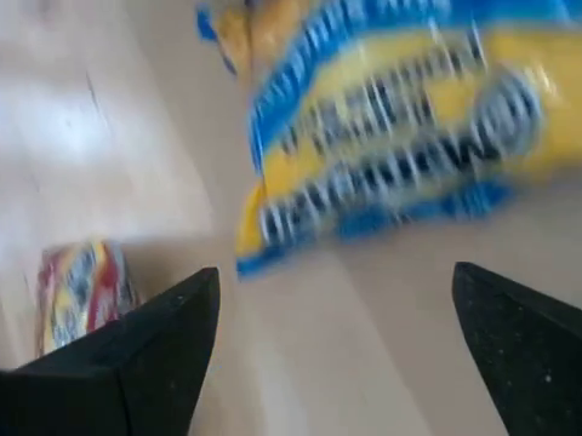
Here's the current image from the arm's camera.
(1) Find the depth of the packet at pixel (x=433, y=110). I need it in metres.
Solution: 0.108 metres
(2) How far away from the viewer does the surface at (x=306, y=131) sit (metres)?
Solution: 0.124 metres
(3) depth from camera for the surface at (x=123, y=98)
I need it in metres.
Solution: 0.238 metres
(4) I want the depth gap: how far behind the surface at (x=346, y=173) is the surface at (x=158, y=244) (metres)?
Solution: 0.103 metres
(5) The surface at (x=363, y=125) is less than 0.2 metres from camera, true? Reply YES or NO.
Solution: YES
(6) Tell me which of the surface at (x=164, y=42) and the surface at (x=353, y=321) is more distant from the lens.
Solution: the surface at (x=164, y=42)
